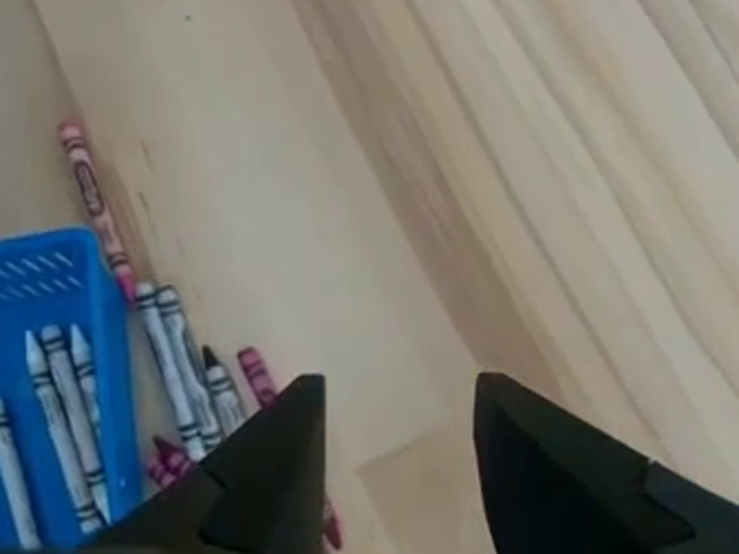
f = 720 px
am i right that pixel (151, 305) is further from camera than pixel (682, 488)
yes
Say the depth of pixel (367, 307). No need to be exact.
The range from the camera to pixel (367, 307) is 32 centimetres.
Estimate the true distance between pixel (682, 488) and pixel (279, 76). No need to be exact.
The straight-line distance between pixel (682, 488) and pixel (279, 76) is 30 centimetres.
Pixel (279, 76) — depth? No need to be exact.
Seen from the camera, pixel (279, 76) lies at a depth of 34 centimetres.
